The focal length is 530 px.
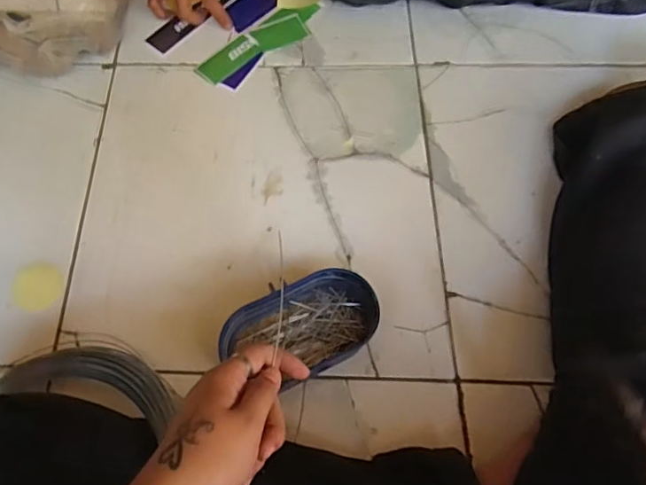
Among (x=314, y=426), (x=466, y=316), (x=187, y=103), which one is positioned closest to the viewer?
(x=314, y=426)

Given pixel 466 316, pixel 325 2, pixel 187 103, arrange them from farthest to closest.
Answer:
pixel 325 2 > pixel 187 103 > pixel 466 316

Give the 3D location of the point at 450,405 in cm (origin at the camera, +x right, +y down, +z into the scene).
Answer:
(11.7, 15.3, 52.8)

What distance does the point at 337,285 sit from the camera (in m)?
0.55

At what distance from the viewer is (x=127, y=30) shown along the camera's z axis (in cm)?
69.1

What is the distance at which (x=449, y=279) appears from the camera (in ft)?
1.89

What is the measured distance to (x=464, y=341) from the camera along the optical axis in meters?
0.55

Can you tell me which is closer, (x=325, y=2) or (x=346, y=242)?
(x=346, y=242)

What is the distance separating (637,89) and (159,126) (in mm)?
551

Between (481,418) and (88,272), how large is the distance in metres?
0.42

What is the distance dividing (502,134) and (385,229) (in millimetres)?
197

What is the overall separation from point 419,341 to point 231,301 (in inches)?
7.71

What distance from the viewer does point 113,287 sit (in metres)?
0.54

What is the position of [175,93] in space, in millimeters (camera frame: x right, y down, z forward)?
(-192, -194, 655)

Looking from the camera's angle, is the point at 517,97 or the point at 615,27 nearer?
the point at 517,97

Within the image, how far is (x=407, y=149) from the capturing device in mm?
642

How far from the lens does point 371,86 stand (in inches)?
26.69

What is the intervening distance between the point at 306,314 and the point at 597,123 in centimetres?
38.0

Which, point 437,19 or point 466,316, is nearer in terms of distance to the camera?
point 466,316

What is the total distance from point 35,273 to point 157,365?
171 mm

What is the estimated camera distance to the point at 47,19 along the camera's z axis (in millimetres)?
553

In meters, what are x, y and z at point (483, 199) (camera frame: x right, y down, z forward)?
(0.176, -0.050, 0.616)

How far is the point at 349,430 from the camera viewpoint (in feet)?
1.67
